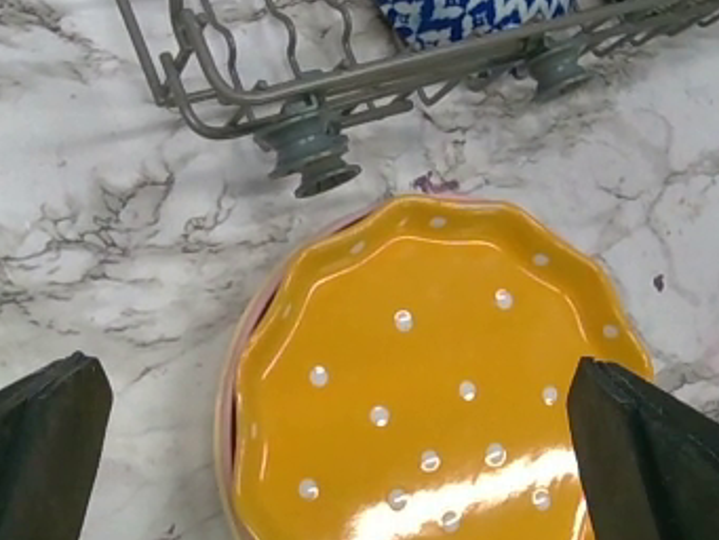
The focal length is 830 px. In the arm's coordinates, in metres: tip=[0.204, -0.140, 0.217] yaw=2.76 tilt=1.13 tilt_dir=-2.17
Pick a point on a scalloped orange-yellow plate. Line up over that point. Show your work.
Scalloped orange-yellow plate: at (405, 492)
Where the gripper would land: (144, 417)
Error right in the image: about 0.103 m
Error up in the image: about -0.031 m
Image right, in the arm's axes = (cos(yaw), sin(yaw)) = (cos(2.76), sin(2.76)) = (-0.928, 0.372)
Image up, in the arm's axes = (-sin(yaw), cos(yaw)) = (-0.372, -0.928)
Move = error right * image right + error up * image up = 0.103 * (-0.928, 0.372) + (-0.031) * (-0.372, -0.928) = (-0.084, 0.067) m
Goal = tip + move = (0.204, -0.140) + (-0.084, 0.067) = (0.120, -0.073) m
Distance to move = sqrt((-0.084)^2 + 0.067^2) = 0.107 m
Lined up before moving (within 0.02 m)? 0.107 >= 0.02, so no
